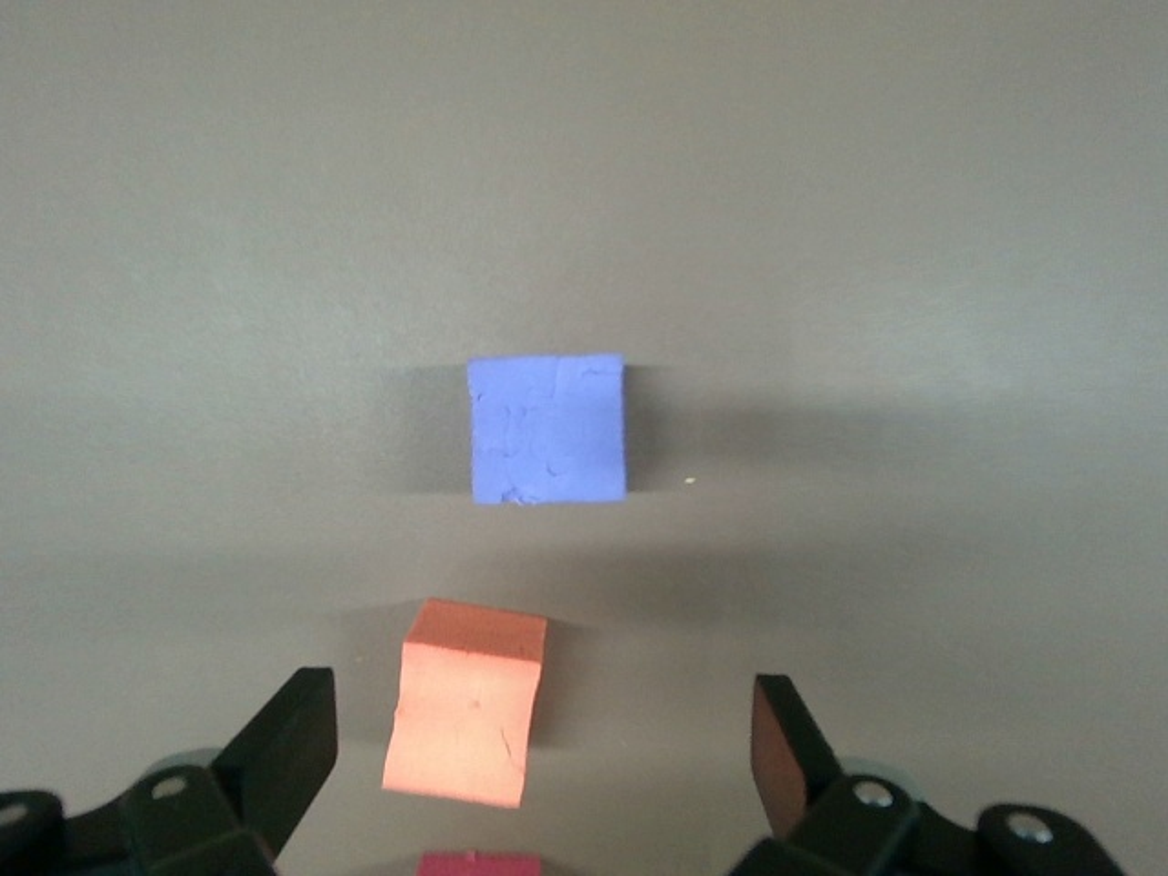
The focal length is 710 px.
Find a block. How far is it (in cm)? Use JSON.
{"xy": [544, 411], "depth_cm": 28.3}
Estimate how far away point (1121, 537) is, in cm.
35.8
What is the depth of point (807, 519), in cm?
35.0
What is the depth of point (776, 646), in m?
0.355
